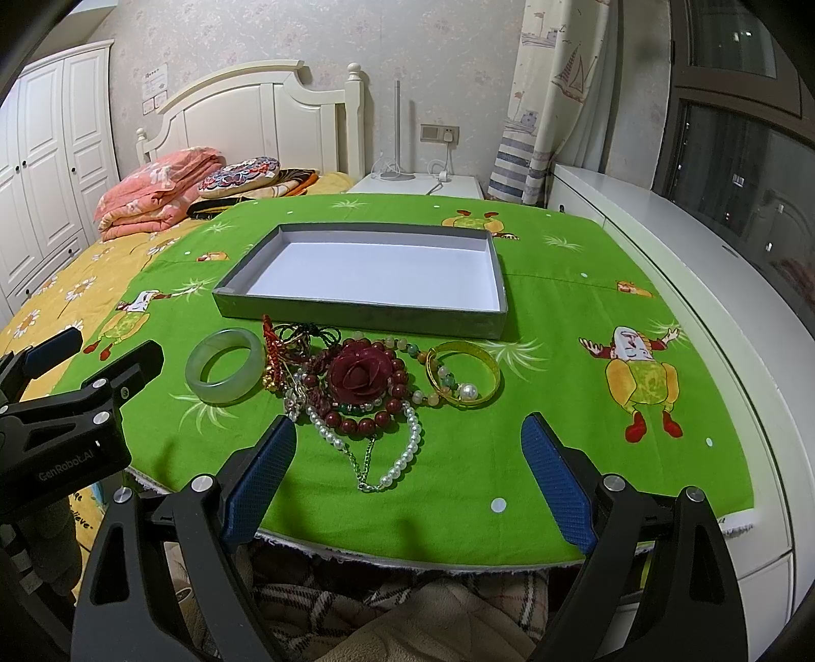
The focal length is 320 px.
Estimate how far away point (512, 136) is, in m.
0.930
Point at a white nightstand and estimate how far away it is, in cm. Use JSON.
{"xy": [462, 187], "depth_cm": 116.9}
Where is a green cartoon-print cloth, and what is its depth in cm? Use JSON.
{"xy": [564, 270], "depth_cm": 37.8}
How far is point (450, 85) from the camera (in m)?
1.046
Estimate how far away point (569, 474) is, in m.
0.075
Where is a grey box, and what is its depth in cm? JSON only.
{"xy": [383, 276], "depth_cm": 34.8}
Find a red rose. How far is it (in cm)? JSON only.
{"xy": [360, 370], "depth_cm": 21.3}
